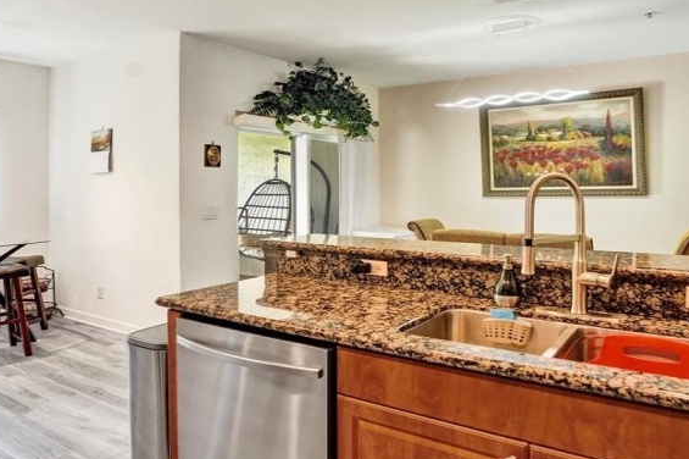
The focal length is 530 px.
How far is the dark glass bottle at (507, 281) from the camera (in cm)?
171.8
